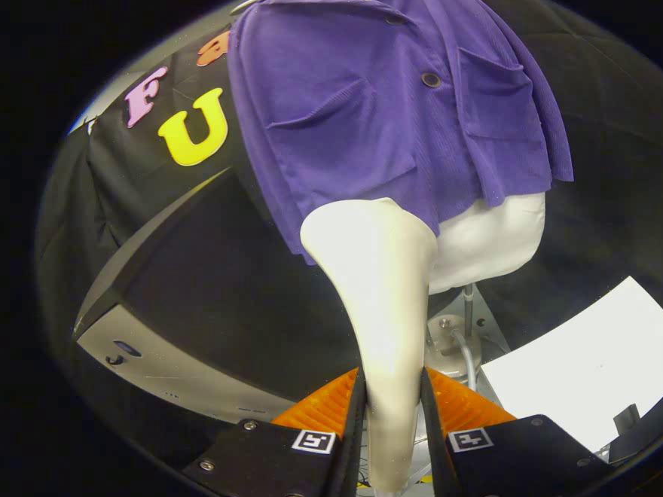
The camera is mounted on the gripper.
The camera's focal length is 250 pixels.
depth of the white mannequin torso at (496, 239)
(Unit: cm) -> 29 centimetres
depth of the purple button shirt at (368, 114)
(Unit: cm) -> 23 centimetres
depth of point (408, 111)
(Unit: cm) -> 22 centimetres
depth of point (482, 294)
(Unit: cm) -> 111 centimetres
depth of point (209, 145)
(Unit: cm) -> 76 centimetres
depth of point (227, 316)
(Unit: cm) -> 27 centimetres
